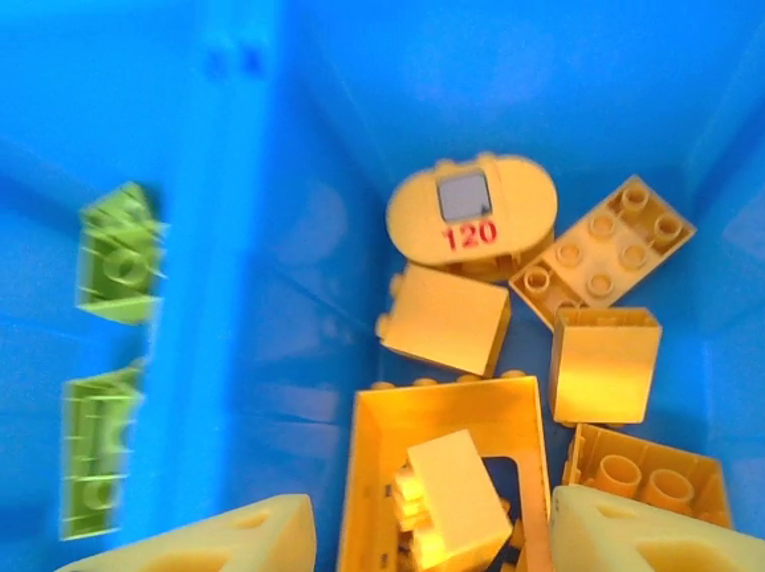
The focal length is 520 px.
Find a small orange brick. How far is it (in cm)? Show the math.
Pixel: (458, 510)
Edges: (400, 525), (496, 492)
Apparent size = √((496 − 400)² + (525 − 492)²) = 102 px
True size ≈ 3.1 cm
Depth = focal length × true size / apparent size = 520 × 3.1 / 102 = 15.8 cm
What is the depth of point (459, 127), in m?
0.189
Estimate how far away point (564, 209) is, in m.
0.213
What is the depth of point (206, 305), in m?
0.116
